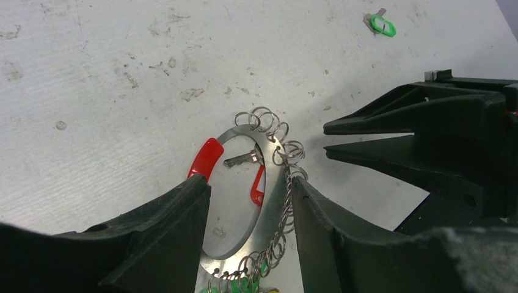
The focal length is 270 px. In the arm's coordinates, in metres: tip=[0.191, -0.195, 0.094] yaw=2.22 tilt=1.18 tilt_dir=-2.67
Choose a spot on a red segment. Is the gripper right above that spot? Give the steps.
Red segment: at (211, 152)
Spot straight below the gripper: (212, 192)
Offset right in the picture ≈ -0.004 m
Offset up in the picture ≈ 0.033 m
Picture right, in the arm's axes = (cos(yaw), sin(yaw)) = (cos(2.22), sin(2.22)) = (-0.605, 0.797)
Picture up, in the arm's axes = (-sin(yaw), cos(yaw)) = (-0.797, -0.605)
Move = offset right × picture right + offset up × picture up = -0.004 × (-0.605, 0.797) + 0.033 × (-0.797, -0.605) = (-0.024, -0.023) m
Goal = tip + move = (0.191, -0.195) + (-0.024, -0.023) = (0.167, -0.218) m
Distance to move = √((-0.024)² + (-0.023)²) = 0.033 m
Lined up (within 0.02 m)? 0.033 ≥ 0.02, so no
